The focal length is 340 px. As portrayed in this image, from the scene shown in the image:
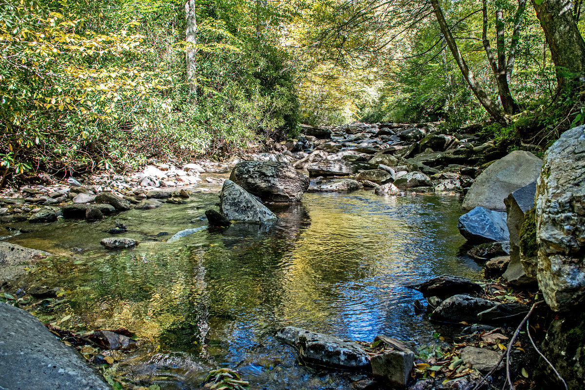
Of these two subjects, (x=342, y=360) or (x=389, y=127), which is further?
(x=389, y=127)

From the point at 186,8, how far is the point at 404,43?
9.10m

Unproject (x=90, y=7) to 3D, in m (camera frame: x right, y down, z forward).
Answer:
(-5.76, -5.36, 9.65)

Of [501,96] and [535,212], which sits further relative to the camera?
[501,96]

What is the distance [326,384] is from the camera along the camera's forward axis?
85.0 inches

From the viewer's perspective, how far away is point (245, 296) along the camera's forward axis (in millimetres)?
3402

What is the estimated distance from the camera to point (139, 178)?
34.1 feet

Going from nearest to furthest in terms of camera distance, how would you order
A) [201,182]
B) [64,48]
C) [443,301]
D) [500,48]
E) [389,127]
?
[443,301] → [64,48] → [500,48] → [201,182] → [389,127]

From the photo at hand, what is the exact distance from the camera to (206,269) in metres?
4.09

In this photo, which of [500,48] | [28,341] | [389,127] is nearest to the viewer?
[28,341]

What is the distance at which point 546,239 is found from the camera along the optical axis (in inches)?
69.6

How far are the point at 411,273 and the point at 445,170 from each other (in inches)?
349

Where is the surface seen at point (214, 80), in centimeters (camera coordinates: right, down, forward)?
(-357, -527, 1555)

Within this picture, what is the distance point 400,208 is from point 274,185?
10.3 ft

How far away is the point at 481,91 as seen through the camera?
9305 millimetres

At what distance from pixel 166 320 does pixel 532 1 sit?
7.92 metres

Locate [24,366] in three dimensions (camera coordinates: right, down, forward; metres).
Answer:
(-1.39, 0.89, 1.76)

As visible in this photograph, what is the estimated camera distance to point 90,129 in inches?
309

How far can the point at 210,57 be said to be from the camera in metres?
15.2

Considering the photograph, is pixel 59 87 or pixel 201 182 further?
pixel 201 182

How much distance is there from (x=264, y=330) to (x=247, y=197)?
14.5ft

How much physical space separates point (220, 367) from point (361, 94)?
119 feet

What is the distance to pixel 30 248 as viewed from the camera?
14.1 ft
